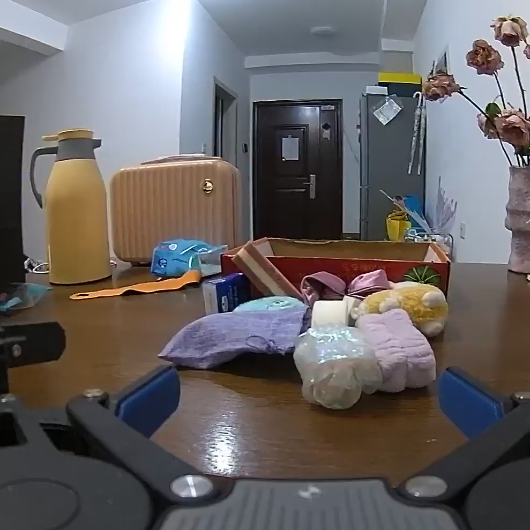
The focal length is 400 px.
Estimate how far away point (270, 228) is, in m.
5.103
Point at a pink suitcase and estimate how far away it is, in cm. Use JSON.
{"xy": [189, 197], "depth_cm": 82.7}
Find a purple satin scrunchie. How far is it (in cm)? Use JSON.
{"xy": [316, 286], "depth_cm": 49.1}
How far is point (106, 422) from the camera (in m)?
0.073
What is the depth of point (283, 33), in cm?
375.0
